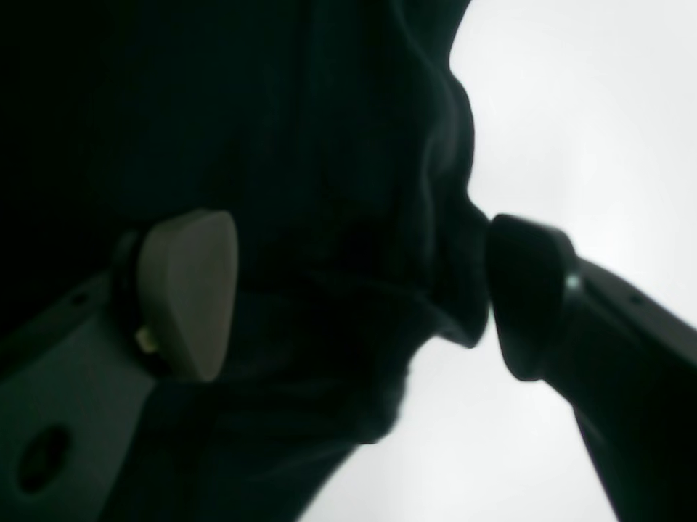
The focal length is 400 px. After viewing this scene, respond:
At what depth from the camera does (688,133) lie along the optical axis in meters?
0.23

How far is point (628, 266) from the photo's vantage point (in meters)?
0.24

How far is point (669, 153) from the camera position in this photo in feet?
0.77

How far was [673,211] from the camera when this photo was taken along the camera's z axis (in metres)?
0.24

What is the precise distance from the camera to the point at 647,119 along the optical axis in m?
0.23

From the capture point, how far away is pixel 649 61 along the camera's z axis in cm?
22.6
